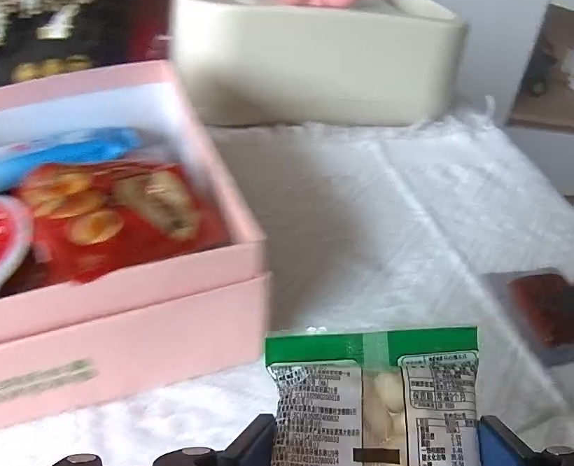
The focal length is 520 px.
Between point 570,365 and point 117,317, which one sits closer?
point 117,317

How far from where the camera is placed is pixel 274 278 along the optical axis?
269 mm

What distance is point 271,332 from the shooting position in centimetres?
24.1

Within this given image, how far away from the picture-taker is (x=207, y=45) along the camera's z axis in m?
0.352

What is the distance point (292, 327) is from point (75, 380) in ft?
0.340

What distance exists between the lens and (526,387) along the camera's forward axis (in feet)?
0.732

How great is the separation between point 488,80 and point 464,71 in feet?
0.226

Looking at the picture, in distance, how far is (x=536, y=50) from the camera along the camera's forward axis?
4.007ft

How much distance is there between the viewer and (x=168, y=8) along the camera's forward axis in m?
0.655

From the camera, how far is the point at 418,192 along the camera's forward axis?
0.347 metres

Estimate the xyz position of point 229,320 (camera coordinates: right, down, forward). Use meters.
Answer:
(-0.023, 0.034, 0.203)

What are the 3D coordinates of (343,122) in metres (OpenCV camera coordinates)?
(0.042, -0.087, 0.406)

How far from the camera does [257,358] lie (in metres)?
0.227

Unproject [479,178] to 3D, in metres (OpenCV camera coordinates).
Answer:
(0.142, -0.043, 0.373)

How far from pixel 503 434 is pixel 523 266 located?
0.207 meters

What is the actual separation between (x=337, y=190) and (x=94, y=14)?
21.7 centimetres

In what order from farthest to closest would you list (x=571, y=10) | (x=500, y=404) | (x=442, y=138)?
(x=571, y=10), (x=442, y=138), (x=500, y=404)

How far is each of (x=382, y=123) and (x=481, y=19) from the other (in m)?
0.751

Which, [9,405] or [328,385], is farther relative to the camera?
[9,405]

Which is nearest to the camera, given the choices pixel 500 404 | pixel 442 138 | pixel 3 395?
pixel 3 395

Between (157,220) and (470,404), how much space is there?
0.131 m

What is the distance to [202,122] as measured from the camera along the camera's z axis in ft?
1.285

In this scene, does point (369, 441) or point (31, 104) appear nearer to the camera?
point (369, 441)
